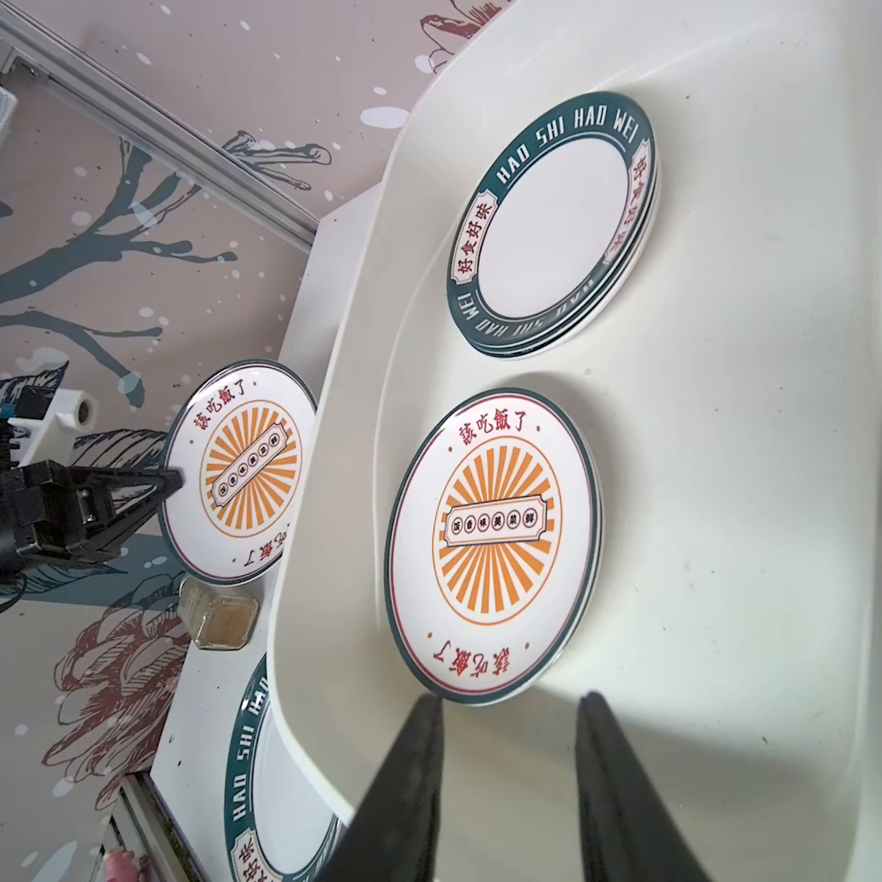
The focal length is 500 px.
The sideways correction needed to align the end effector with the inner sunburst plate at (493,525) is 0.011 m left.
The axial distance from the jaws to the inner sunburst plate at (493,525) is 0.198 m.
